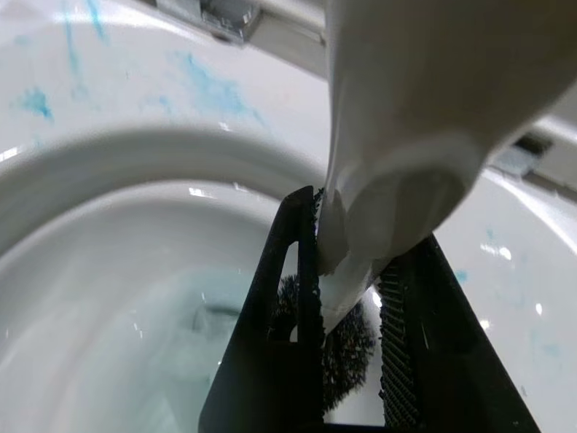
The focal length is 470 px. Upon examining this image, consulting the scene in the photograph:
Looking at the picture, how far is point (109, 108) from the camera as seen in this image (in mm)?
258

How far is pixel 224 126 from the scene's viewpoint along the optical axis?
0.26 meters

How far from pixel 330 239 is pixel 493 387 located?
0.146 ft

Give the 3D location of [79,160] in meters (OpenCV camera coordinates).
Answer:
(-0.116, -0.031, 0.265)

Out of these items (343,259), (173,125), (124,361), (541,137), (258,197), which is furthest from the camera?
(124,361)

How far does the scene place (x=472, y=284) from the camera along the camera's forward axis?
0.773 ft

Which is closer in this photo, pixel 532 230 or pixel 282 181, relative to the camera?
pixel 532 230

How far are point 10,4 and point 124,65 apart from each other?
7.9 centimetres

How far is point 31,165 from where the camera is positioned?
25.2cm

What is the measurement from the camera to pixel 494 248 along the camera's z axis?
0.795ft

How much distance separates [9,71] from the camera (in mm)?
263

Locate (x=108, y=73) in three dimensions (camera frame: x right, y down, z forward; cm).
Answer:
(-10.0, -8.0, 26.6)

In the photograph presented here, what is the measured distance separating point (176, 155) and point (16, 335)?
16.3cm

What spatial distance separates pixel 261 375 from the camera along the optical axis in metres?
0.08

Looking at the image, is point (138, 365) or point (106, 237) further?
point (138, 365)

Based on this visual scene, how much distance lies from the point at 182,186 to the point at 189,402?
0.594ft

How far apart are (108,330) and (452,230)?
259 mm

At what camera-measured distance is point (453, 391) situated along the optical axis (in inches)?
2.83

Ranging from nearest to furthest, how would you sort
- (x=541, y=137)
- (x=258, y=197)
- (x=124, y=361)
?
(x=541, y=137) < (x=258, y=197) < (x=124, y=361)

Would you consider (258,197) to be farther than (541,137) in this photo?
Yes

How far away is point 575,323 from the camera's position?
0.23 m

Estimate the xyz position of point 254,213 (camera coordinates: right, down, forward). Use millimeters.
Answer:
(-23, -2, 316)

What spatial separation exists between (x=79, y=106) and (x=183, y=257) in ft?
0.46
